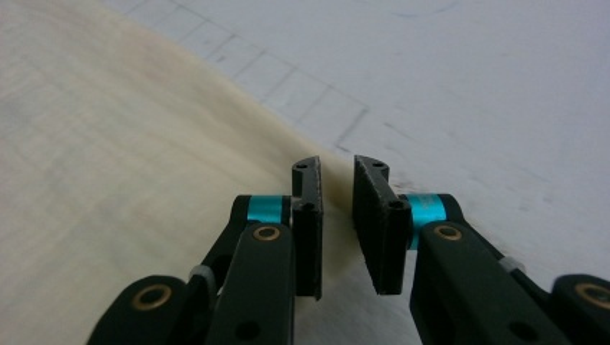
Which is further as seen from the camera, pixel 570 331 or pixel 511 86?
pixel 511 86

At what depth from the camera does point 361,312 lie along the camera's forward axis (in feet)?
0.326

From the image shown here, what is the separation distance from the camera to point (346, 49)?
0.153 m

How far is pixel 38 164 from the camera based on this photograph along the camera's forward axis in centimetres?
12.5

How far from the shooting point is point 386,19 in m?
0.162

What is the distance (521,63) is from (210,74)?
147 mm

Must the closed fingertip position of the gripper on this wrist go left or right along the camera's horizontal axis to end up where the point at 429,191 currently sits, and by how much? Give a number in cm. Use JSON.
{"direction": "right", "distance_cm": 3.8}

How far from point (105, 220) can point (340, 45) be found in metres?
0.128

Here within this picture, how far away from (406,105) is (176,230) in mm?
106

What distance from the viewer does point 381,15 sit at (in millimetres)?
164

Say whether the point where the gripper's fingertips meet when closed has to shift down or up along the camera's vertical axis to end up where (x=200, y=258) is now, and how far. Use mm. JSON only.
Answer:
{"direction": "down", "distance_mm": 23}

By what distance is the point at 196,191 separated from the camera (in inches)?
4.68

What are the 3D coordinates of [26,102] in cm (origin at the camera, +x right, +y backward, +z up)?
(-12.5, -14.0, 3.1)

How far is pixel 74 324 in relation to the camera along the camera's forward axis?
3.87 inches

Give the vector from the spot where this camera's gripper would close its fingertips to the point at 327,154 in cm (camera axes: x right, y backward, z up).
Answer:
(0.0, -1.2, 1.3)

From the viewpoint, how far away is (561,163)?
0.404ft

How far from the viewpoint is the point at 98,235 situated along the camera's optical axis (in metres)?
0.111

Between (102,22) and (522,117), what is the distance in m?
0.210

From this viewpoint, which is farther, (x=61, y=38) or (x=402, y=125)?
(x=61, y=38)

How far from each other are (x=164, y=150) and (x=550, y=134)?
159 mm

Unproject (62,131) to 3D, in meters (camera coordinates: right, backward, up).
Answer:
(-0.103, -0.132, 0.017)

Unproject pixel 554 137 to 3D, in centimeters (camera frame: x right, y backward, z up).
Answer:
(10.3, -12.8, 1.4)

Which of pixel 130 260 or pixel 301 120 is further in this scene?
pixel 301 120

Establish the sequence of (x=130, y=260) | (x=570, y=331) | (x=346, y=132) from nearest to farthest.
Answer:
(x=570, y=331) < (x=130, y=260) < (x=346, y=132)

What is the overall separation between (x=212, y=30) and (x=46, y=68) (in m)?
0.080

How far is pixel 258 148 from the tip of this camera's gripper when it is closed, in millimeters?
35

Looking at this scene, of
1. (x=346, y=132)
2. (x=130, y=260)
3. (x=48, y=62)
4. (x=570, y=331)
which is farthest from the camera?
(x=48, y=62)
